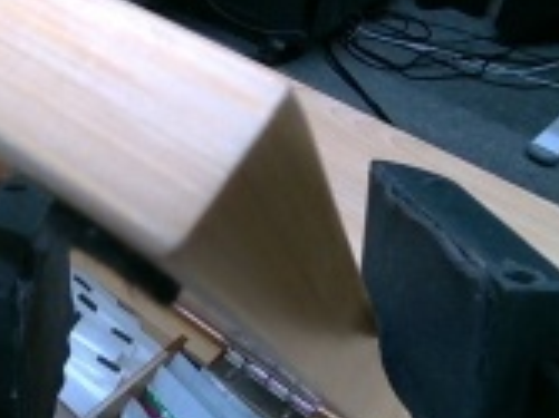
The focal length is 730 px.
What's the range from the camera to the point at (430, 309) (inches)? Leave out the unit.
3.5
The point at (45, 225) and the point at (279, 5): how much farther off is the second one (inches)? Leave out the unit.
70.0
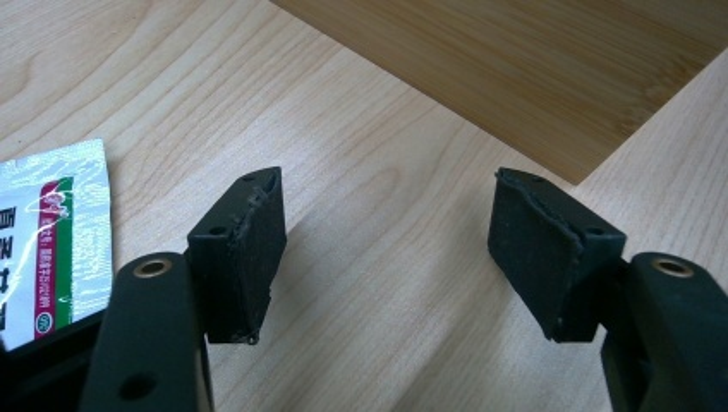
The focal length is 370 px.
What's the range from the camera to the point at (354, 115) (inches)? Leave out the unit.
4.9
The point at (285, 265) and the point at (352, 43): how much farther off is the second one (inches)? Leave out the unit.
1.3
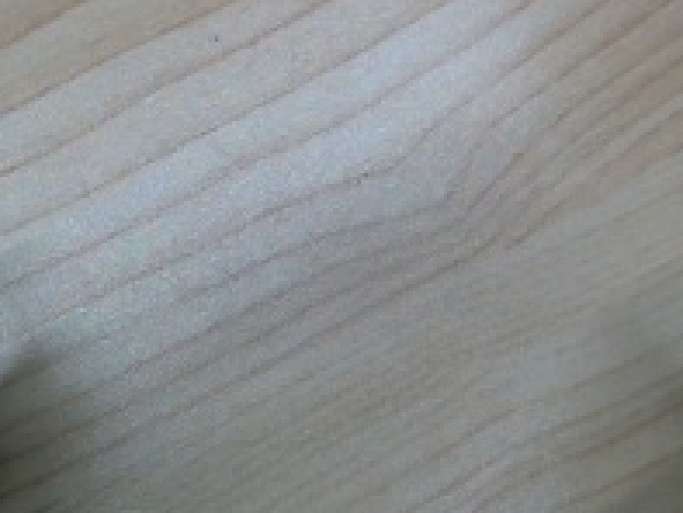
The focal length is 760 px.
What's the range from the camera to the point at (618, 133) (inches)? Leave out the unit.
4.5
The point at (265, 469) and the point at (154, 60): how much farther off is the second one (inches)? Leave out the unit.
0.9
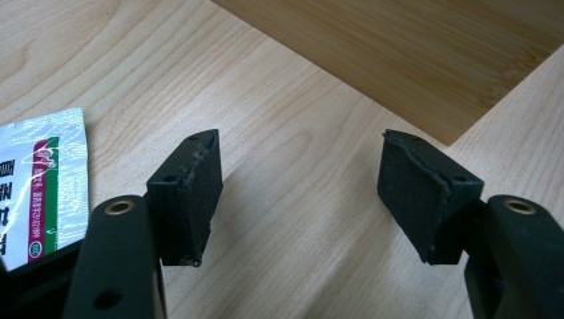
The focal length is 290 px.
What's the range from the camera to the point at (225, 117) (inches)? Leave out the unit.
4.7
